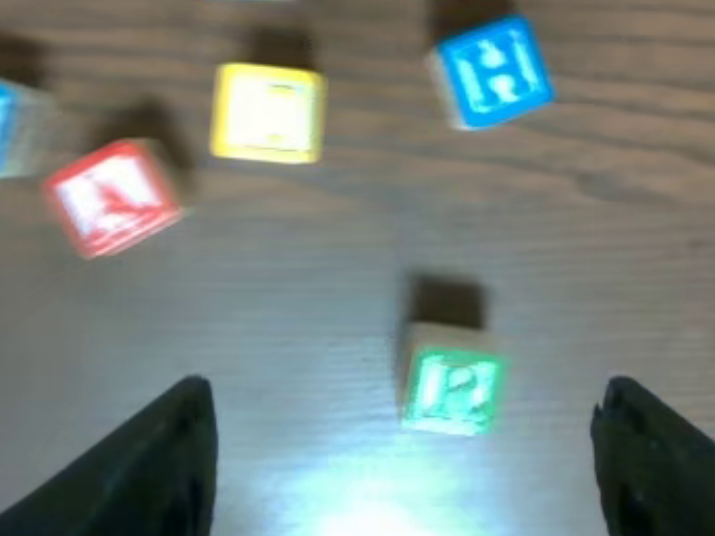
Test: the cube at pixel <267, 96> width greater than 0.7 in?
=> Yes.
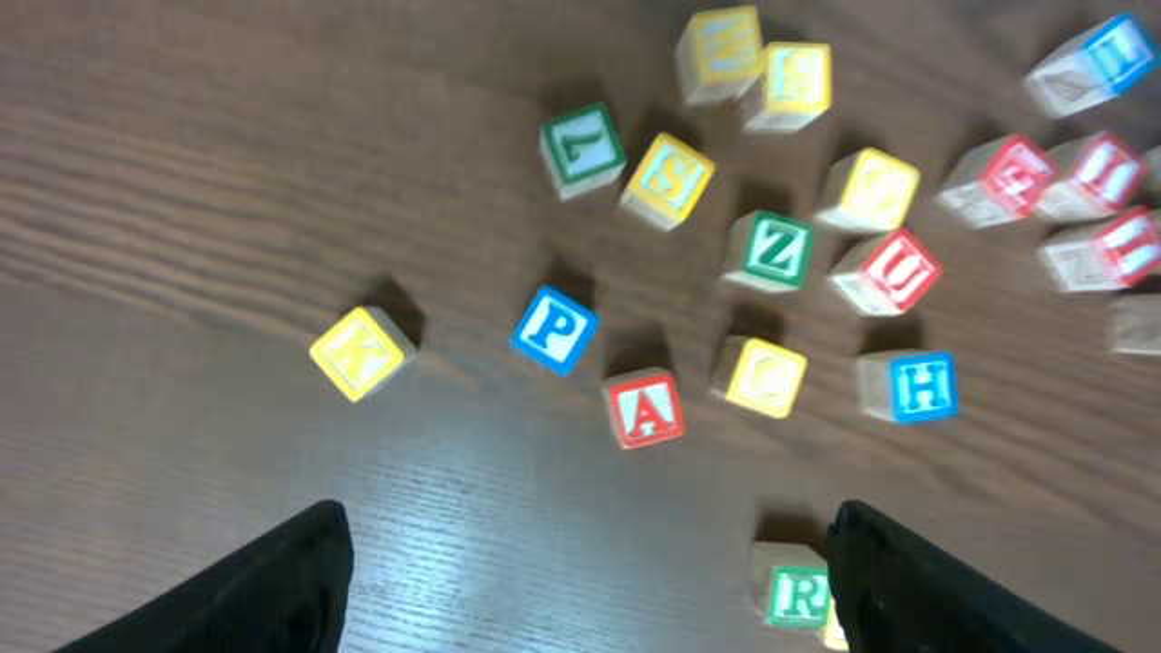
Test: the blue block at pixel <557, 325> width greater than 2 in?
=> No.
